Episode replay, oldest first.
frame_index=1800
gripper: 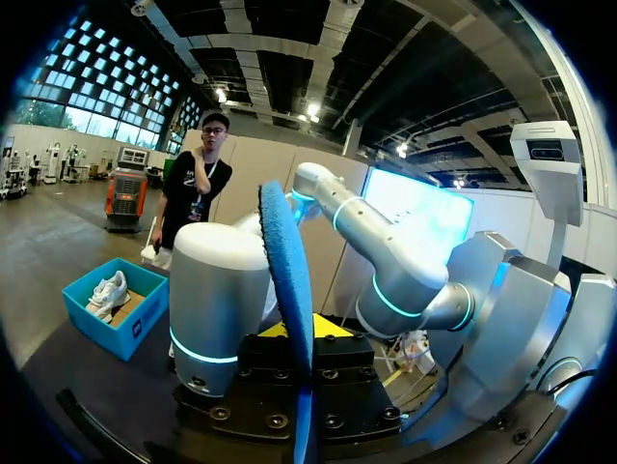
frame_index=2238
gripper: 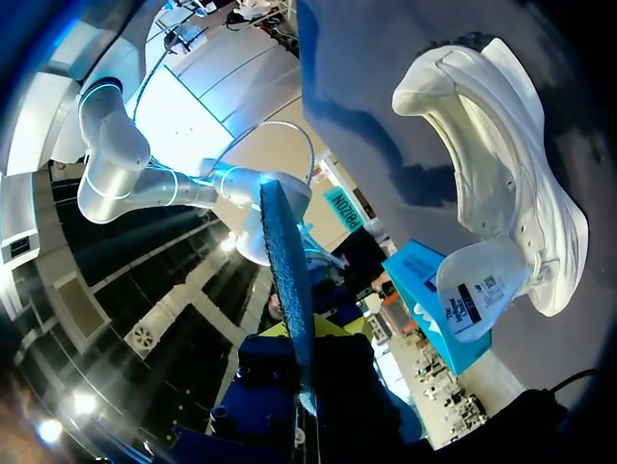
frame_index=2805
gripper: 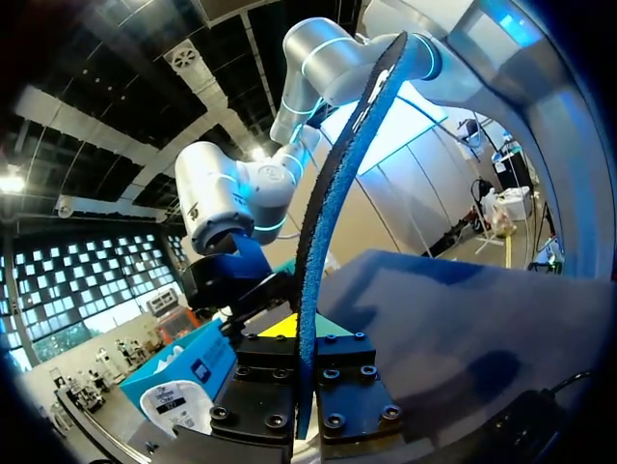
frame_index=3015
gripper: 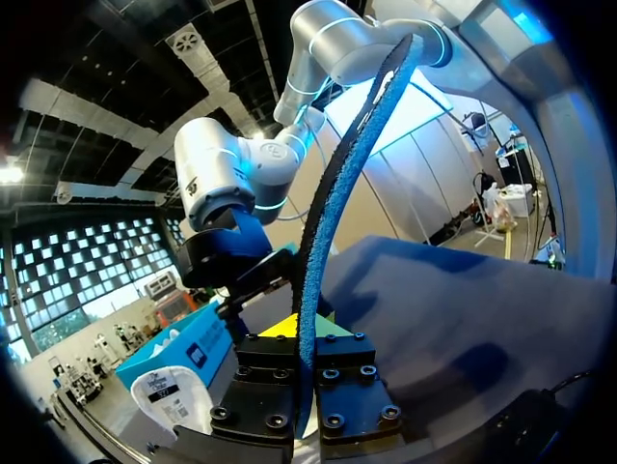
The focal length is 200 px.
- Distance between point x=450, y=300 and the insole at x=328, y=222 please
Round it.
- approx 30 centimeters
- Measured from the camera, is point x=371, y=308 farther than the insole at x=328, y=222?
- Yes.
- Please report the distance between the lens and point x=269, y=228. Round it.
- I'd say 229 centimeters.
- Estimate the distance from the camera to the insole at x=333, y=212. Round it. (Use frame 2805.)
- Maybe 7 centimeters.
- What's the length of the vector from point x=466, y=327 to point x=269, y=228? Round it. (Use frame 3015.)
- Around 221 centimeters, point to point.
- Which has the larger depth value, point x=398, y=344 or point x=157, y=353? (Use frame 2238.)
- Farther: point x=398, y=344
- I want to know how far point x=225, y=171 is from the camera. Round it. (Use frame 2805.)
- 28 centimeters.
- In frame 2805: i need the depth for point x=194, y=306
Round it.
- 17 centimeters from the camera.
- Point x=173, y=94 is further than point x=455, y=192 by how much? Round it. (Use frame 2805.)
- Just about 78 centimeters.
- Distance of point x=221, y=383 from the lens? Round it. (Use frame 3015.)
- Roughly 35 centimeters.
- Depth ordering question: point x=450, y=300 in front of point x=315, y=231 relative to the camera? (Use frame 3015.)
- No.
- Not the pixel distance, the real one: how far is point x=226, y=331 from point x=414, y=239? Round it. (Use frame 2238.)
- ~559 centimeters
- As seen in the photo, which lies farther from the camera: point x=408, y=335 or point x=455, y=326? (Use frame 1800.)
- Point x=408, y=335 is the more distant one.
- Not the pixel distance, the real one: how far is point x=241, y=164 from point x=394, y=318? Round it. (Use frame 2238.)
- It's about 335 centimeters.
